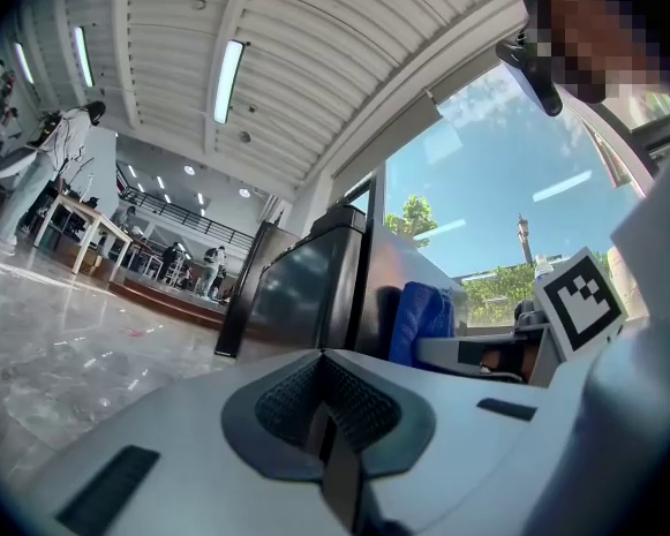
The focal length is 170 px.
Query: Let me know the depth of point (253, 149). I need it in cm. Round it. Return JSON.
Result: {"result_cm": 263}
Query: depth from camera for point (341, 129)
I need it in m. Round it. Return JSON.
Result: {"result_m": 2.17}
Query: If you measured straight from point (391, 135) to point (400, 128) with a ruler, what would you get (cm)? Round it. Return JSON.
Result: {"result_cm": 14}
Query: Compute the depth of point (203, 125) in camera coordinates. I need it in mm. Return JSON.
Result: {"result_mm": 2044}
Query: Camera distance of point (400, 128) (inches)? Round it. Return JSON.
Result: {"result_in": 59}
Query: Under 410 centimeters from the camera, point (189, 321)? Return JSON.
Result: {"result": true}
